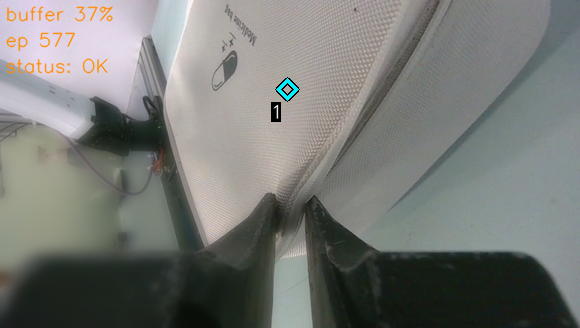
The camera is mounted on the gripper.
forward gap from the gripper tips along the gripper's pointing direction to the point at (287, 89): 4.7 cm
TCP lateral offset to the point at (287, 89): 0.2 cm to the left
